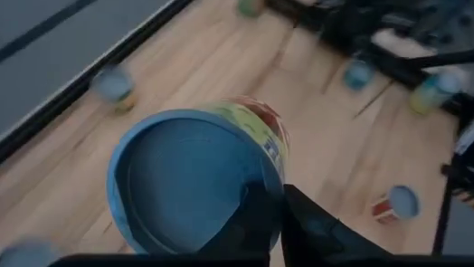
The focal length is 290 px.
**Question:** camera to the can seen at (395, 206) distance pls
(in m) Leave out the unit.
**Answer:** 0.519

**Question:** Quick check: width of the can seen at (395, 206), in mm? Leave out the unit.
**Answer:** 57

